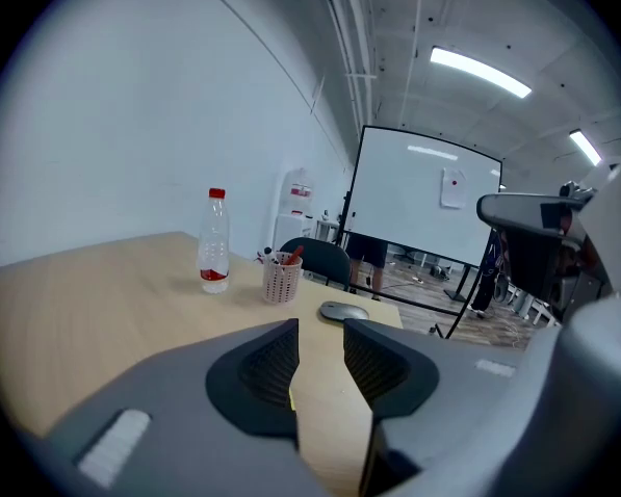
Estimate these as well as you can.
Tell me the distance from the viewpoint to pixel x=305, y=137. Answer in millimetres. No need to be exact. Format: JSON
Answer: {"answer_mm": 1514}
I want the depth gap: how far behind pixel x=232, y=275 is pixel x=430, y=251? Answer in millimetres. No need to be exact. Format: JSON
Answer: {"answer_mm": 554}
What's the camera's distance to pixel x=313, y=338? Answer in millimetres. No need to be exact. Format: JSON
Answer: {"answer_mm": 255}
